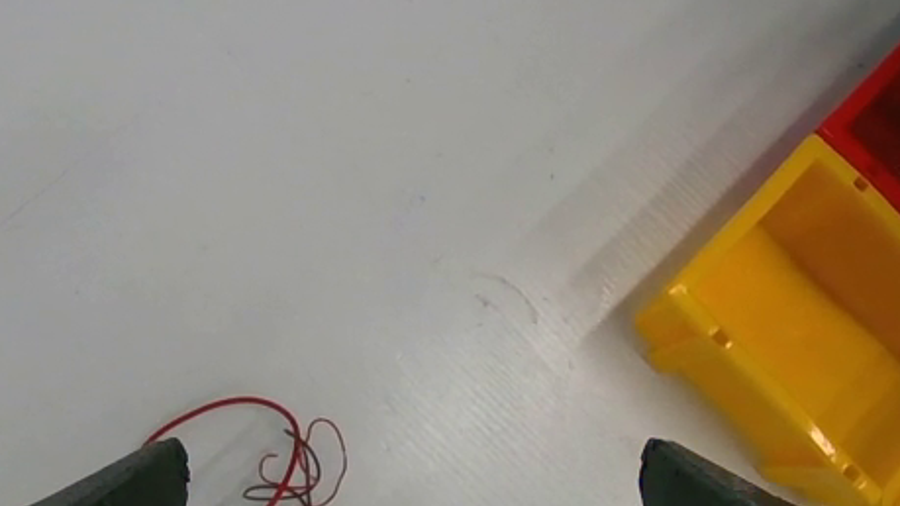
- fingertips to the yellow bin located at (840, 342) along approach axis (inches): 8
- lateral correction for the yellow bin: right
